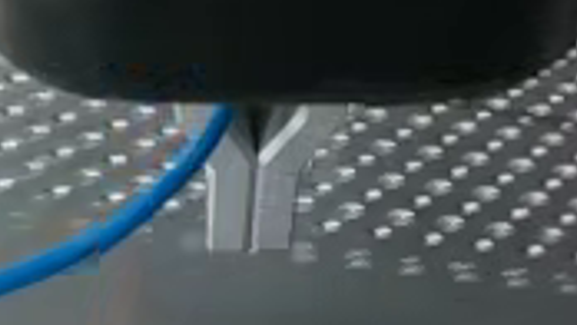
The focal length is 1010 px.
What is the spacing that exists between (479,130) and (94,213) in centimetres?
17.9

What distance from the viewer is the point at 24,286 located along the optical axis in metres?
0.31

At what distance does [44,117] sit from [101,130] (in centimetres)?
2.2

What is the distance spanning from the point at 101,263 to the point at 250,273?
51 mm

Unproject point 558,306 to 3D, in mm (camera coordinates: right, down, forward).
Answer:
(95, 51, 372)

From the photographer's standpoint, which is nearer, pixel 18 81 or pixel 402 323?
pixel 402 323

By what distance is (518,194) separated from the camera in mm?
416

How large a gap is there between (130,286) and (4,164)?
0.223 ft

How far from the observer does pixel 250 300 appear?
332mm

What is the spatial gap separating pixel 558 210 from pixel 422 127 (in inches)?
2.49

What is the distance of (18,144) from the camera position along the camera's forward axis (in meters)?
0.36

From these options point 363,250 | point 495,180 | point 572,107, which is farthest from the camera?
point 572,107

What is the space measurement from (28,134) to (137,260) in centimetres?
7.0

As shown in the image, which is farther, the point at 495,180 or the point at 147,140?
the point at 495,180

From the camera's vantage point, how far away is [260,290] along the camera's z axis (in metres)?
0.34

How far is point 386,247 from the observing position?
37.0 cm

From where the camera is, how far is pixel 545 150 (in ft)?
1.46

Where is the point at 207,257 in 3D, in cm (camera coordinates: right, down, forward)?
(-2.8, 3.2, 34.2)

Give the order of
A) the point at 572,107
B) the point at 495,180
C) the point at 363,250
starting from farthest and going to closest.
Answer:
the point at 572,107 > the point at 495,180 > the point at 363,250

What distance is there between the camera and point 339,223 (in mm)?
373

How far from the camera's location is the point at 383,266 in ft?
1.19

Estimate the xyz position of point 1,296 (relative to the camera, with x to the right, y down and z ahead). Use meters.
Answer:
(-0.088, 0.042, 0.304)
